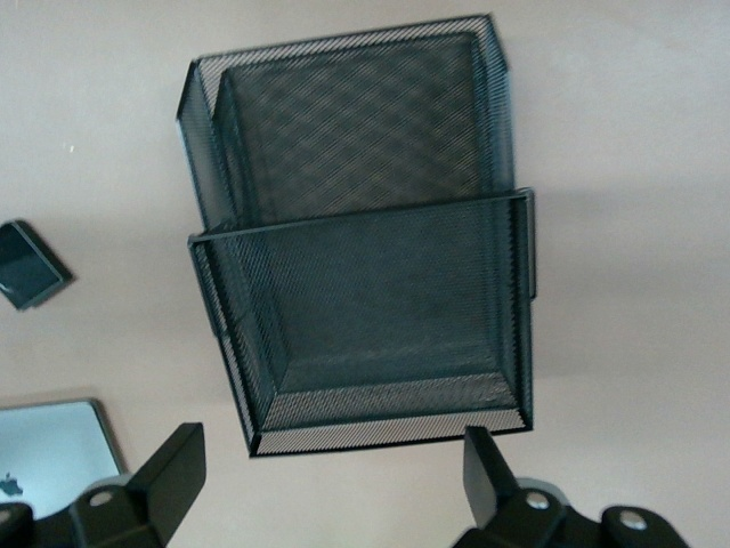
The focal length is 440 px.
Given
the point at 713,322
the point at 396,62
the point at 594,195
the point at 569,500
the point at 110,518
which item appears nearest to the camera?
the point at 110,518

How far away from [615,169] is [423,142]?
0.649 ft

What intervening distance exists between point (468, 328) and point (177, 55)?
40.9 cm

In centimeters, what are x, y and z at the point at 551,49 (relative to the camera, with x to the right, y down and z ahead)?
(17.4, -21.5, 41.5)

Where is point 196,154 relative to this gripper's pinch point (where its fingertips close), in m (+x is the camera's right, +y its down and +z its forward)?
(-0.122, -0.154, 0.178)

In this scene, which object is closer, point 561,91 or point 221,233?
point 221,233

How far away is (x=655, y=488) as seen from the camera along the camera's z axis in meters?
0.565

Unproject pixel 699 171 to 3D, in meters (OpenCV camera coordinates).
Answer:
(0.337, -0.106, 0.444)

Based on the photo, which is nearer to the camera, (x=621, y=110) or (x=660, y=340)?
(x=621, y=110)

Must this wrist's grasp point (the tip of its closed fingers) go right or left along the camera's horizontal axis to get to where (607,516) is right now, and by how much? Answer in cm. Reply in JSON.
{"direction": "right", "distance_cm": 6.5}

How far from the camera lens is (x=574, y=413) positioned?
535mm

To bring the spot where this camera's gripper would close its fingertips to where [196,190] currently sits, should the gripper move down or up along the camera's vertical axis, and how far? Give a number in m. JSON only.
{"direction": "up", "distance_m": 0.125}

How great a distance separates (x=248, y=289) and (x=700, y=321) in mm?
497

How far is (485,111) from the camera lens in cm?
39.9

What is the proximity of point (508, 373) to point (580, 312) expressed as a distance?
0.144 meters

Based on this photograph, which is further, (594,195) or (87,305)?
(87,305)

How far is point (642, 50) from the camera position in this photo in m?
0.413

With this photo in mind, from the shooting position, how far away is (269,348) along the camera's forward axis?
0.459 m

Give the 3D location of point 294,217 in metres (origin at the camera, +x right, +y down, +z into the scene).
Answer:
(-0.078, -0.062, 0.472)

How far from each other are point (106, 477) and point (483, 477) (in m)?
0.628

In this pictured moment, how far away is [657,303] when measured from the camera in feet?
1.602

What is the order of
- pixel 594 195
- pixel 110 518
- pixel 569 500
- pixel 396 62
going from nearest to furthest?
pixel 110 518, pixel 396 62, pixel 594 195, pixel 569 500

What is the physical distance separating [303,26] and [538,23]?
0.725 ft

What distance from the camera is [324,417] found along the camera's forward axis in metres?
0.413

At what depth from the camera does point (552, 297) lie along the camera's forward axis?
1.607ft

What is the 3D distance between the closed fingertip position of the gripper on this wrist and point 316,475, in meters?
0.459

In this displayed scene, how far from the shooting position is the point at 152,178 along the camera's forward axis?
1.520 feet
